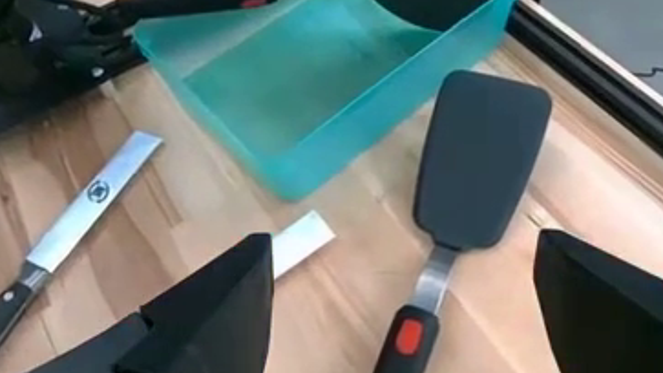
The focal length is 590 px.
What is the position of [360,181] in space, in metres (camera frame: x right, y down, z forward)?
(0.022, -0.004, 0.430)

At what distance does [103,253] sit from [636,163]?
14.99 inches

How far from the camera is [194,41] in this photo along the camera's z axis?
51.5 cm

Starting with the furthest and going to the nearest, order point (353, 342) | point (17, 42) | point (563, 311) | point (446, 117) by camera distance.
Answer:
point (17, 42)
point (446, 117)
point (353, 342)
point (563, 311)

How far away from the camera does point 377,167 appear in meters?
0.436

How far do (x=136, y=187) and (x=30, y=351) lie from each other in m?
0.130

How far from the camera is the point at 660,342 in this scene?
6.9 cm

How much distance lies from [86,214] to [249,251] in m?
0.375

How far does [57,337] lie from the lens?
0.393m

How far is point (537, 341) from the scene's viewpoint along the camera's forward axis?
1.155ft

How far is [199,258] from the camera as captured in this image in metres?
0.412

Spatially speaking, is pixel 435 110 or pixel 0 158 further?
pixel 0 158

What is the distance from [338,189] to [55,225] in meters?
0.204

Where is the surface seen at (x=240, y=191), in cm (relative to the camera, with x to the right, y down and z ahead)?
(-6.6, 0.3, 43.9)

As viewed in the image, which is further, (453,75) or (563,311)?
(453,75)

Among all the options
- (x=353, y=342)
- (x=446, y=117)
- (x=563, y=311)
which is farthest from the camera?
(x=446, y=117)

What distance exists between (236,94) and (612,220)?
0.995ft

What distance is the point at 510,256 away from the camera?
383 mm

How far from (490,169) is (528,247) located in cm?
5.7

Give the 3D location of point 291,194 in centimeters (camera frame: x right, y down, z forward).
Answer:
(-2.7, 0.5, 41.7)

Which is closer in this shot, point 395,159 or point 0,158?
point 395,159

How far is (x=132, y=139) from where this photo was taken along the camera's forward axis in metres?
0.472

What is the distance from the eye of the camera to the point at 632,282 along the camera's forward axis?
0.266ft
